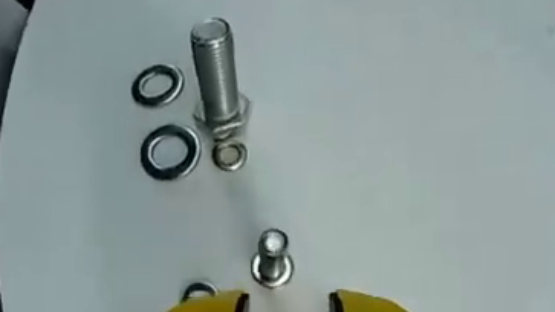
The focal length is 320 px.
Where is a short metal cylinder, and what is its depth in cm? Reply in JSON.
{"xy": [211, 39], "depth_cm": 13.1}
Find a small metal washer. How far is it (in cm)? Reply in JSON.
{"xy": [231, 146], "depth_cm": 18.2}
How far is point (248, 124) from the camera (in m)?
0.190
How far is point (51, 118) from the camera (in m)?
0.191
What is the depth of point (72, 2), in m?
0.264
